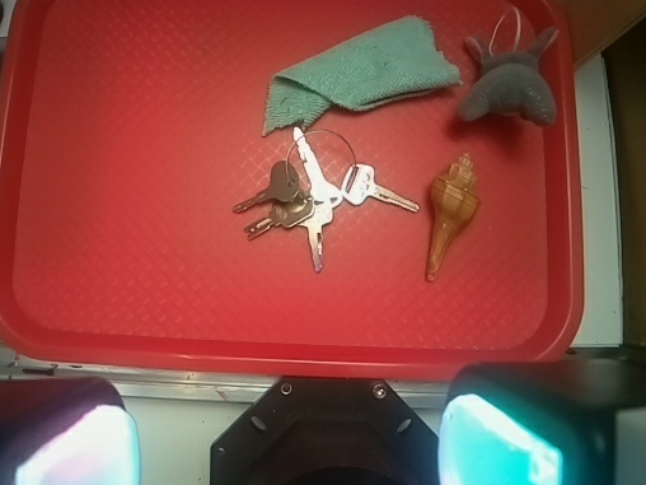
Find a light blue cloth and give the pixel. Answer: (366, 71)
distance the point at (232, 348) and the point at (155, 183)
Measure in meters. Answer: 0.125
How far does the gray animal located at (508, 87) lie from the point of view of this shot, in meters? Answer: 0.274
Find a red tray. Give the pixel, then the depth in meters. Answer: (118, 167), 0.281 meters
